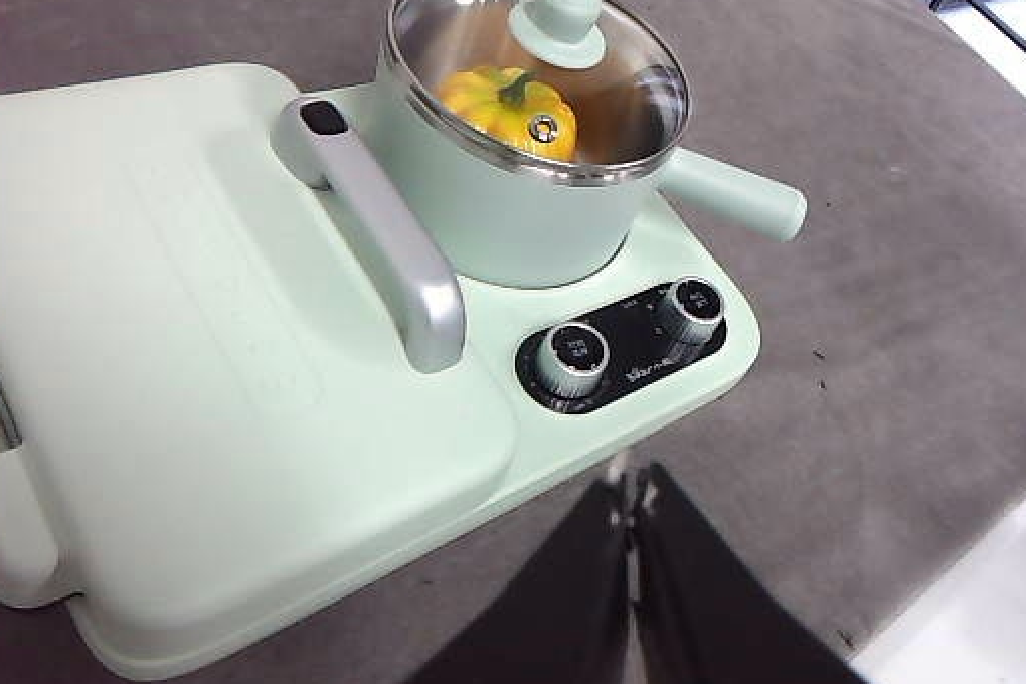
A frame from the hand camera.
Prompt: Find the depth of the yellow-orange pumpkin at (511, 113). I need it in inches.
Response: 16.7 inches

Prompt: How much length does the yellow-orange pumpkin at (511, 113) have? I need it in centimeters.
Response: 6.7 centimeters

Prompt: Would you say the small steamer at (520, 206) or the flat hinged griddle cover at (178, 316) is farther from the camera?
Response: the small steamer

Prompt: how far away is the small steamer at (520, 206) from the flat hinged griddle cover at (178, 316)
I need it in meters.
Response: 0.150 meters

